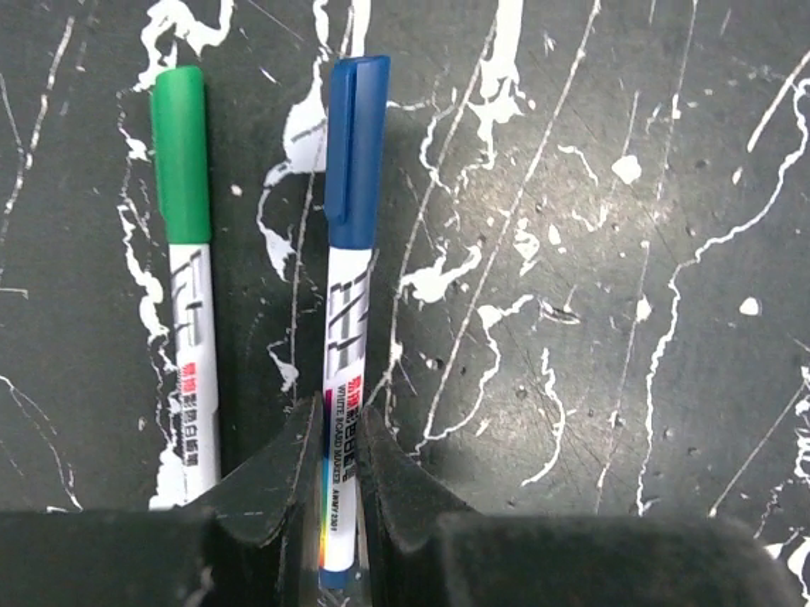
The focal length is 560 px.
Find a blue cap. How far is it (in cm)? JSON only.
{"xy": [358, 88], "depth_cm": 11.4}
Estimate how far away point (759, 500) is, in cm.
15.4
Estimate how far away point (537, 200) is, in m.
0.140
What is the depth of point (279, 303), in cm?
15.2
